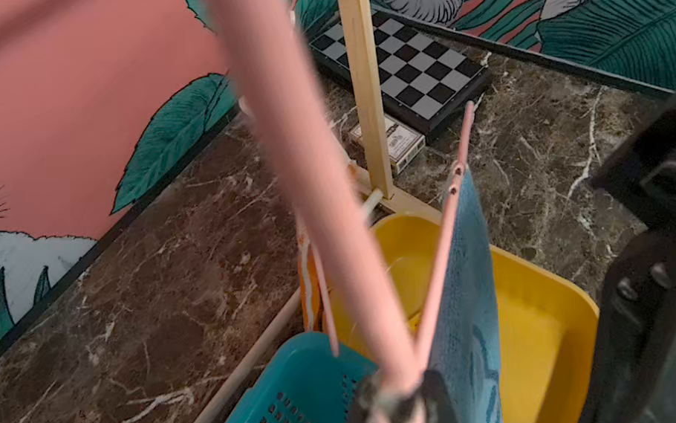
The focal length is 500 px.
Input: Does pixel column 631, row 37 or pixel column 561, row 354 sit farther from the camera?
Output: Pixel column 631, row 37
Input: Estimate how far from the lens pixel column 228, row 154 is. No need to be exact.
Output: Around 73 cm
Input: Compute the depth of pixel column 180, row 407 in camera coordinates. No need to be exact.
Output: Around 56 cm
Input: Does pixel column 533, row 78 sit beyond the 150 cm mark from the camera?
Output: No
